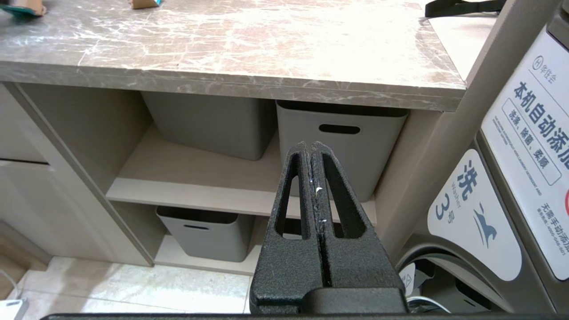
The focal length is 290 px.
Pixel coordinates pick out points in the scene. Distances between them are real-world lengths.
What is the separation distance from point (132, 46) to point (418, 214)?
0.607 metres

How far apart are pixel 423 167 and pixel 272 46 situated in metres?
0.325

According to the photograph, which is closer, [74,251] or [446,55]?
[446,55]

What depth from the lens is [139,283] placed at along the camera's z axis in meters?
1.060

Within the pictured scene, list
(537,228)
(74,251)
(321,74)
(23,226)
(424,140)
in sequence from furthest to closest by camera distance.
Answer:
(74,251) > (23,226) > (424,140) > (321,74) > (537,228)

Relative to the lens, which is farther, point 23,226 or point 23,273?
point 23,273

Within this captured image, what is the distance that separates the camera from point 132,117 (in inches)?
34.28

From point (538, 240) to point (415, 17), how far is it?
459mm

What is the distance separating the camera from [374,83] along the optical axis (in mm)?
388

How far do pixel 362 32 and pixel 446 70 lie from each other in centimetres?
15.9

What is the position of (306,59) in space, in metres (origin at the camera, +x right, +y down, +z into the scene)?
(0.032, -0.150, 0.432)

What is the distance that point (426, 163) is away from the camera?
19.08 inches

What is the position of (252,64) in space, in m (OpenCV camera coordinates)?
(-0.048, -0.138, 0.421)

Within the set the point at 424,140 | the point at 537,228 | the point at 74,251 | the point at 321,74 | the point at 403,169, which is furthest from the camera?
the point at 74,251

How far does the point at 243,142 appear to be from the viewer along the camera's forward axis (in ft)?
2.651

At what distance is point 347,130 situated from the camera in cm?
59.4

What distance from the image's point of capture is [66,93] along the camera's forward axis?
0.625 metres

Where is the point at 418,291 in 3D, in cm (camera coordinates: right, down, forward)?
(21.0, 20.8, 45.1)

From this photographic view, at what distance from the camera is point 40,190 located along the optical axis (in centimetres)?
76.1

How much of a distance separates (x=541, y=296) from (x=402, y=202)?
1.143ft

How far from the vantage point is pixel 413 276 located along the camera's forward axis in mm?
458

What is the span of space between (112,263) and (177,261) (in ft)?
0.876

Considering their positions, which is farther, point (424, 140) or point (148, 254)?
point (148, 254)
